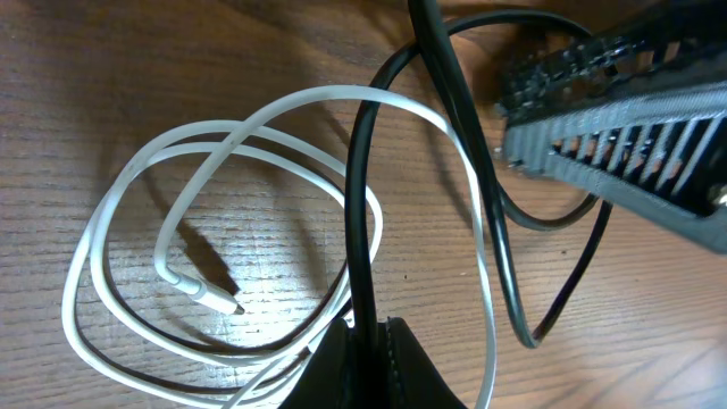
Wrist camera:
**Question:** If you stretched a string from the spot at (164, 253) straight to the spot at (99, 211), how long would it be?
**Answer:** 2.1 centimeters

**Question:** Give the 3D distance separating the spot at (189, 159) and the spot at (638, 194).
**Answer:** 14.2 centimeters

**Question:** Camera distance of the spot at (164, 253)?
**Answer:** 11.2 centimeters

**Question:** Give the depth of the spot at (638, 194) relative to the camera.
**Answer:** 11.8 centimeters

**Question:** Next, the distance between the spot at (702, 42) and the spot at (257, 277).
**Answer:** 16.7 centimeters

